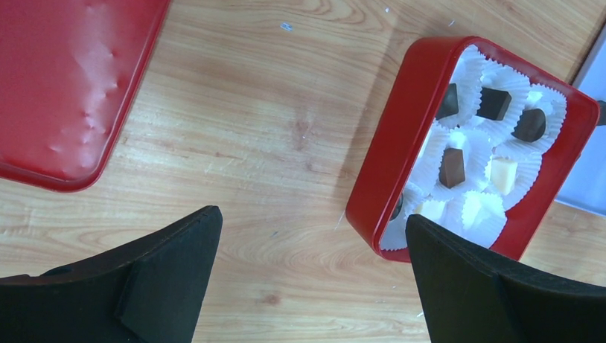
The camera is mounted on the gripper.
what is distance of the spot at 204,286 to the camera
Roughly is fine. Maybe 13 cm.
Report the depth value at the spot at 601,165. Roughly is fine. Close to 40 cm.
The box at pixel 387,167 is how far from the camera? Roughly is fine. It's 26 cm away.
